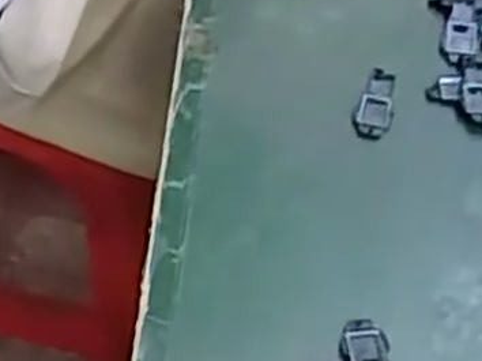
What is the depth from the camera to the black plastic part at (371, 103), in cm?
44.9
